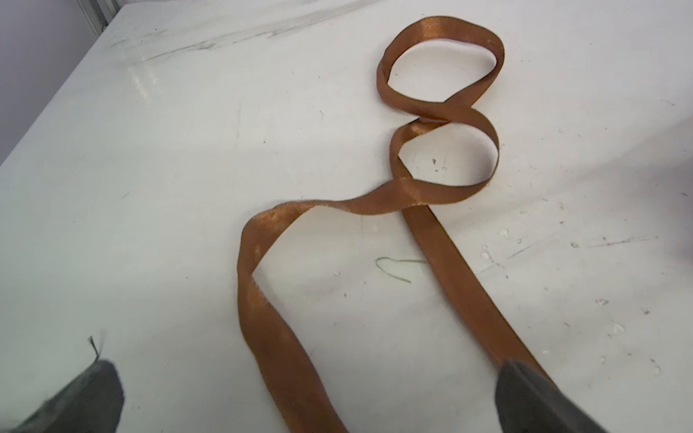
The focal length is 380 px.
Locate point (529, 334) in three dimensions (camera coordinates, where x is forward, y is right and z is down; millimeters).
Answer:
(175, 76, 45)

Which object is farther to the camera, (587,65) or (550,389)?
(587,65)

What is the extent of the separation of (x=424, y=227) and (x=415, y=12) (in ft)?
0.693

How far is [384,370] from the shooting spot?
0.554ft

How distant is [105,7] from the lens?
1.226 feet

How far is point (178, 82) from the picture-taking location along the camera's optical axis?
0.938ft

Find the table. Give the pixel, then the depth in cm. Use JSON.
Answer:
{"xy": [134, 184], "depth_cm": 23.1}

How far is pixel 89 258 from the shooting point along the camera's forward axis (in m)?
0.203

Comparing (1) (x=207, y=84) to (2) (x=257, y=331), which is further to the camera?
(1) (x=207, y=84)

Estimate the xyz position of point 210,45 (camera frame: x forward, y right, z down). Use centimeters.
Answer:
(31.3, -12.1, -14.2)

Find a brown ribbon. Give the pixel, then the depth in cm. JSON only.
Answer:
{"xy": [280, 337], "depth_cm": 17.3}

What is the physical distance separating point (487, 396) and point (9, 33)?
39.5cm

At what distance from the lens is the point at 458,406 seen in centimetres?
16.1

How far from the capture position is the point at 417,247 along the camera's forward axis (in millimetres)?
199

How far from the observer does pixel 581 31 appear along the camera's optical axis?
0.291m

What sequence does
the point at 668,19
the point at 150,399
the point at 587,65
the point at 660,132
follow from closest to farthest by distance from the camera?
the point at 150,399
the point at 660,132
the point at 587,65
the point at 668,19

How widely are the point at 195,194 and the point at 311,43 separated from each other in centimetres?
16.0

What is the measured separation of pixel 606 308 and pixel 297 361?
13.4 cm

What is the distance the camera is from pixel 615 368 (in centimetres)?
16.7
